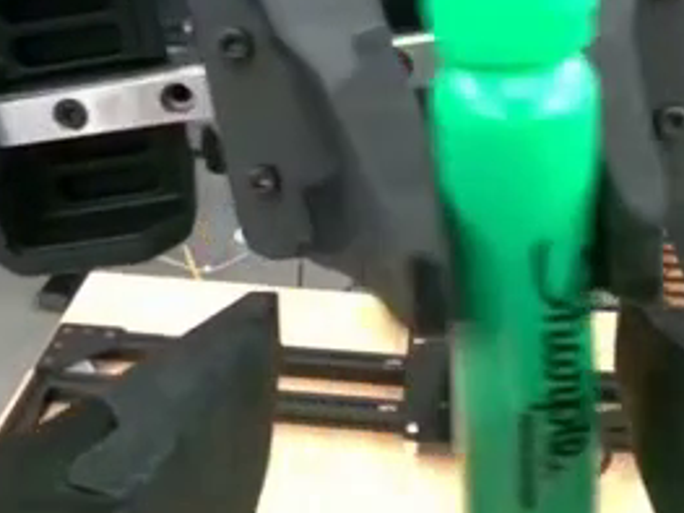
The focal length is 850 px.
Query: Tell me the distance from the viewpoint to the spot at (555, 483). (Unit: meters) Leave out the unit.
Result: 0.114
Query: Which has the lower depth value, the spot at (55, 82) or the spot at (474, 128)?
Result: spot at (474, 128)
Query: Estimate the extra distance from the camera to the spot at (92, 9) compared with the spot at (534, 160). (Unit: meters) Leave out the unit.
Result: 0.070
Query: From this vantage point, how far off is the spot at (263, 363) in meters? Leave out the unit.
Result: 0.092
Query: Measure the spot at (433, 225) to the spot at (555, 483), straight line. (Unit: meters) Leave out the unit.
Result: 0.039
